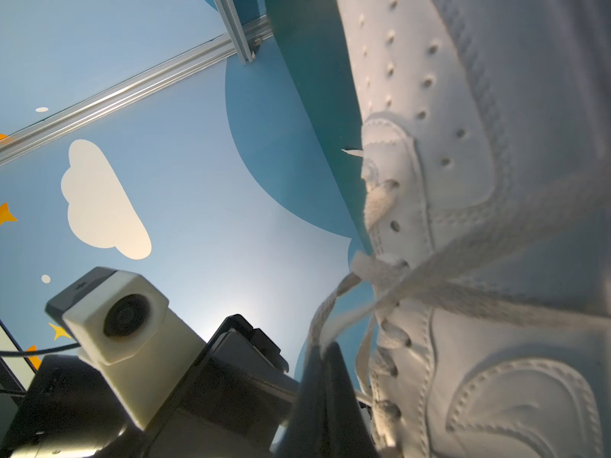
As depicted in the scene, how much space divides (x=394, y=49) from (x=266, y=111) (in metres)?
0.66

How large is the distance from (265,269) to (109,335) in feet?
2.02

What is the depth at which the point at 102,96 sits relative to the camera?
61.2cm

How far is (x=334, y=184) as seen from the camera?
0.71 m

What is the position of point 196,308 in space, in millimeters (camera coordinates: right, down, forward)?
(-303, 205, 761)

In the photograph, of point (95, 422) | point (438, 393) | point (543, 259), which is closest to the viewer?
point (543, 259)

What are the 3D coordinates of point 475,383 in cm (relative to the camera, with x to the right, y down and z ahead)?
(4.9, 4.1, 7.4)

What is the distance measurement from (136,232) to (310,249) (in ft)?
1.51

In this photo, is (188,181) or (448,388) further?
(188,181)

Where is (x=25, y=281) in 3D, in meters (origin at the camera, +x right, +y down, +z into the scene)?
(-0.703, 0.120, 0.703)

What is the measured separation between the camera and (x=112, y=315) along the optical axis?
13.8 centimetres

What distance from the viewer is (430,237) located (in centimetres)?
7.0

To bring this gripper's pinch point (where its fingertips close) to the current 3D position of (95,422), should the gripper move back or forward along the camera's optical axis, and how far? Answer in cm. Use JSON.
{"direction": "forward", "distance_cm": 9.1}

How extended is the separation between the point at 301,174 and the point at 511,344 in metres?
0.66

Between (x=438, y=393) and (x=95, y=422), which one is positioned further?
(x=95, y=422)

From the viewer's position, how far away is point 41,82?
0.56m

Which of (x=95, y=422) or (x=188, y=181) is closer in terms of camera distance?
(x=95, y=422)

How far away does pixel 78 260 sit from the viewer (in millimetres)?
703

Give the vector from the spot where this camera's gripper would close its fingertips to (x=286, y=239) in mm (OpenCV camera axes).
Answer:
(-56, -20, 639)

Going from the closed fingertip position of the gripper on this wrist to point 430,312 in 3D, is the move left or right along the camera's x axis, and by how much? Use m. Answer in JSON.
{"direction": "right", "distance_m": 0.034}

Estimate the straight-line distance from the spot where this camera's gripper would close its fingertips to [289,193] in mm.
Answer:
629

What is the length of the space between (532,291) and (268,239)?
68.9cm

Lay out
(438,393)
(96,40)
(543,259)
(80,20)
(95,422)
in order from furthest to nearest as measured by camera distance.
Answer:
(96,40) → (80,20) → (95,422) → (438,393) → (543,259)

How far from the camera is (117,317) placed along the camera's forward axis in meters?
0.14

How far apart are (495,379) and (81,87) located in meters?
0.84

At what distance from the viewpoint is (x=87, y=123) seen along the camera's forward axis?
637 millimetres

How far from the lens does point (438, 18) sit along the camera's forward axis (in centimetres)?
5.4
